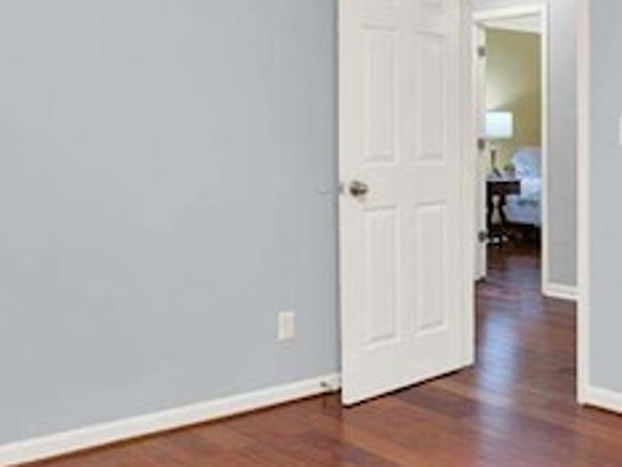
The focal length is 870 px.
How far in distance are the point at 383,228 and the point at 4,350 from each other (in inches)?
60.0

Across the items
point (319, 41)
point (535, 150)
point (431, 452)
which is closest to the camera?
point (431, 452)

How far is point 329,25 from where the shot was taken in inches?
153

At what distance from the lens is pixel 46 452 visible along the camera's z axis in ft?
11.2

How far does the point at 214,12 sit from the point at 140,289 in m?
1.13

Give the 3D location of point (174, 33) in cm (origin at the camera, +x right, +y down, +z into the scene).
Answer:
(-51, -79, 353)

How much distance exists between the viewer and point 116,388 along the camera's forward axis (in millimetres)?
3545

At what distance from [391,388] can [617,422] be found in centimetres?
103

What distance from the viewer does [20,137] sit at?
10.7 ft

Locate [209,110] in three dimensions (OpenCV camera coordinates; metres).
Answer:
(-0.39, -0.50, 3.64)

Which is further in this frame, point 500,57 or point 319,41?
point 500,57

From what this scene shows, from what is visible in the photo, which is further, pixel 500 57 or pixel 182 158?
pixel 500 57

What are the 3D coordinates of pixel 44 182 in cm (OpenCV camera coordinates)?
(-91, -19, 333)

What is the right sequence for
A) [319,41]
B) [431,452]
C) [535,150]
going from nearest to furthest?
[431,452]
[319,41]
[535,150]

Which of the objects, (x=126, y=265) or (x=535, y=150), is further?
(x=535, y=150)

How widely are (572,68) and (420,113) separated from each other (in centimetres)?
242

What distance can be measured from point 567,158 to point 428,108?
2291 mm

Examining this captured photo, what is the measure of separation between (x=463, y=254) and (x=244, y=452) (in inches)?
56.8

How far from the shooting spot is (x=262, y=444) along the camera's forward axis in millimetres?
3444

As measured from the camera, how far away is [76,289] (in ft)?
11.2

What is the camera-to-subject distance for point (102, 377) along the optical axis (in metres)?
3.52

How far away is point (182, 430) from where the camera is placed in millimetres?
3656

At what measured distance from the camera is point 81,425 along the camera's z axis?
11.4 ft
